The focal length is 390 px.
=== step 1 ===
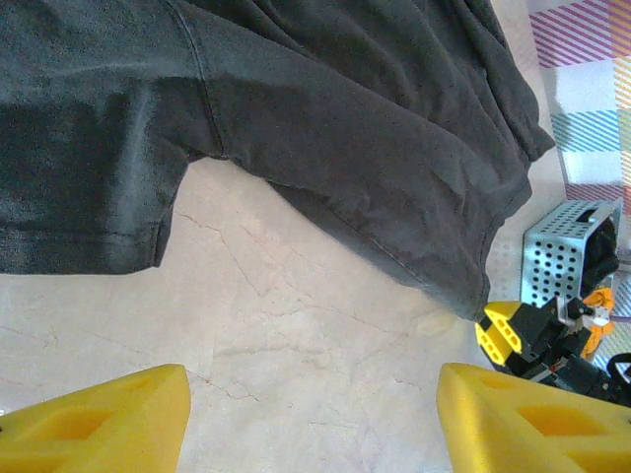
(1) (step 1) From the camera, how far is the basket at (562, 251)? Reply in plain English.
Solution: The distance from the camera to the basket at (562, 251) is 55.6 cm.
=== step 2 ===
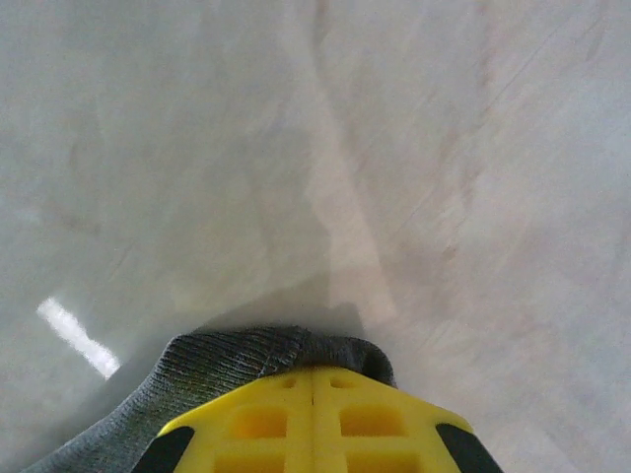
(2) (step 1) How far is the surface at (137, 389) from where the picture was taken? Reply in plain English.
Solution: Measured from the camera, the surface at (137, 389) is 7.6 cm away.
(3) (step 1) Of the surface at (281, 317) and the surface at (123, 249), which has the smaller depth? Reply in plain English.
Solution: Between the surface at (281, 317) and the surface at (123, 249), the one closer to the camera is the surface at (123, 249).
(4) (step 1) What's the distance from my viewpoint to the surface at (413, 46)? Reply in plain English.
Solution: Judging by eye, the surface at (413, 46) is 32.3 cm from the camera.
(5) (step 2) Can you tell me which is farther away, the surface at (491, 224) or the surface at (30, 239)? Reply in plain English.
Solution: Depth comparison of the surface at (491, 224) and the surface at (30, 239): the farther is the surface at (491, 224).
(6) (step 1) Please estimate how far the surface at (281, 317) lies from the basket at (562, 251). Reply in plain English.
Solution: The segment joining the surface at (281, 317) and the basket at (562, 251) has a length of 46.9 cm.
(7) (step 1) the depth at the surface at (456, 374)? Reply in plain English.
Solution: Along the camera's viewing axis, the surface at (456, 374) is 8.3 cm out.
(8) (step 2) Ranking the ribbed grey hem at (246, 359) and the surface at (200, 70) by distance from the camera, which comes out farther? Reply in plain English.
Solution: Of the pair the ribbed grey hem at (246, 359) and the surface at (200, 70), the one farther out is the ribbed grey hem at (246, 359).
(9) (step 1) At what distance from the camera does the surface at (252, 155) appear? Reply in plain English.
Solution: In camera coordinates, the surface at (252, 155) has a depth of 24.8 cm.
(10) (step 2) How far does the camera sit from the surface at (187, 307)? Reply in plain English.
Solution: The surface at (187, 307) appears at a camera distance of 8.0 cm.
